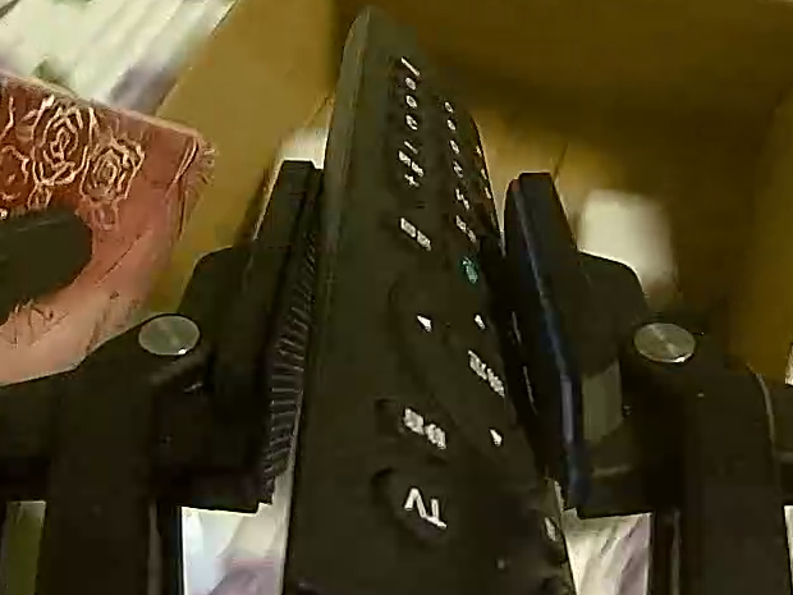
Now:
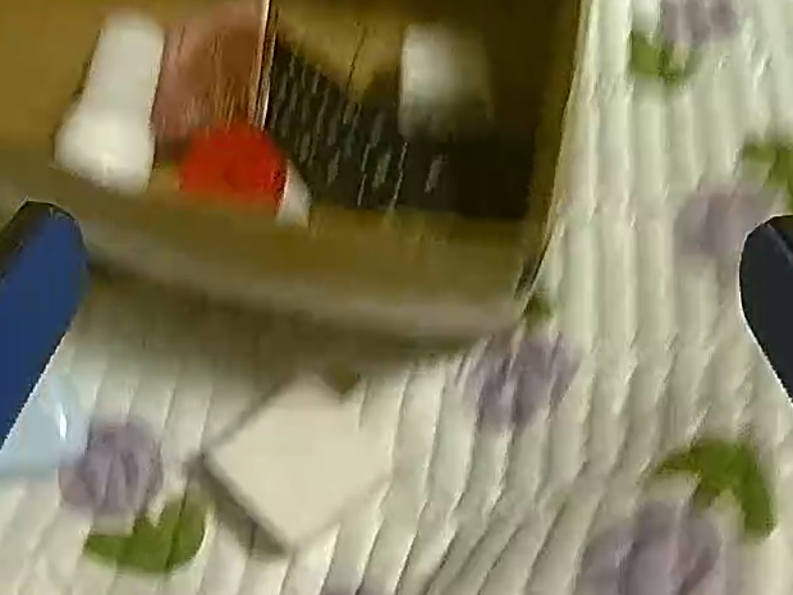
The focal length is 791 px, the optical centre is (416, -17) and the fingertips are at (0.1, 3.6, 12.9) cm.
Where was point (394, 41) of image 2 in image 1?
[581, 191]
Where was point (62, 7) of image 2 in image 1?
[244, 113]
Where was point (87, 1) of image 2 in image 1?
[268, 113]
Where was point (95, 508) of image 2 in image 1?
out of view
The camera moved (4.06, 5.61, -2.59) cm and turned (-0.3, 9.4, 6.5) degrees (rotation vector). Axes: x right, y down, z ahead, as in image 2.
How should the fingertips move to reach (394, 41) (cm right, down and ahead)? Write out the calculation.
Match in image 1: (581, 191)
Lens distortion: small
Without the rotation = (581, 191) rotated by (0.3, -9.4, -6.5) degrees = (471, 170)
Parallax in y = 170 − 41 = 129 px
Pixels from centre = 170 − (-17) = 187 px
Depth = (focal length × move down − pixels from centre × move ahead) ÷ parallax = (791 × 5.61 − 187 × (-2.59)) ÷ 129 = (4437.51 − (-484.33)) ÷ 129 = 4921.84 ÷ 129 = 38.2 cm
Right of the camera = (x − centre x) × depth ÷ focal length = (394 − 416) × 38.2 ÷ 791 = -1.1 cm
Down from the camera = (y − centre y) × depth ÷ focal length = (41 − (-17)) × 38.2 ÷ 791 = 2.8 cm
From the fingertips = (right, down, depth) − fingertips = (-1.1, 2.8, 38.2) − (0.1, 3.6, 12.9) = (-1.2, -0.8, 25.3) cm
Would closing now pinch that exact spot? no
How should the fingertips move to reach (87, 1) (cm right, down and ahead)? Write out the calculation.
Match in image 1: (268, 113)
Lens distortion: large, but it mostly cancels out here
Without the rotation = (268, 113) rotated by (0.3, -9.4, -6.5) degrees = (145, 139)
Parallax in y = 139 − 1 = 138 px
Pixels from centre = 139 − (-17) = 156 px
Depth = (focal length × move down − pixels from centre × move ahead) ÷ parallax = (791 × 5.61 − 156 × (-2.59)) ÷ 138 = (4437.51 − (-404.04)) ÷ 138 = 4841.55 ÷ 138 = 35.1 cm
Right of the camera ≈ -15.6 cm
Down from the camera ≈ 0.9 cm
From the fingertips = (right, down, depth) − fingertips = (-15.6, 0.9, 35.1) − (0.1, 3.6, 12.9) = (-15.7, -2.7, 22.2) cm
Would closing now pinch that exact spot? no
